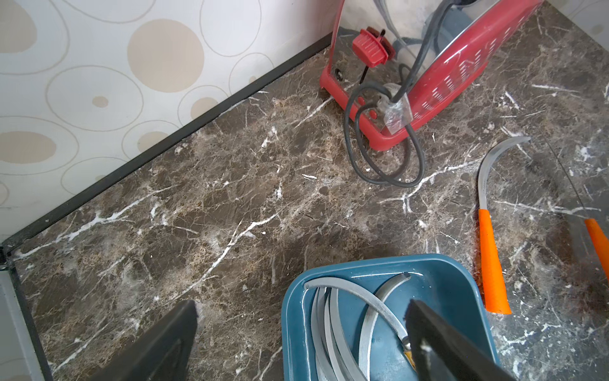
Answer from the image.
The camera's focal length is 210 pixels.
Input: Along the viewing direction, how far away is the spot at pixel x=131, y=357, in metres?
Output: About 0.063 m
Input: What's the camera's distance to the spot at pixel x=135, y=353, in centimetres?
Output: About 6.4 cm
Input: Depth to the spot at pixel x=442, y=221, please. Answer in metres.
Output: About 0.353 m
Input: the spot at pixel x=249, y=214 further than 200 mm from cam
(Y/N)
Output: Y
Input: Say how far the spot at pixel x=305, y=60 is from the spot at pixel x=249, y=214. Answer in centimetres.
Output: About 30.7 cm
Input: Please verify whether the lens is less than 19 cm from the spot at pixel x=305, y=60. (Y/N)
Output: N
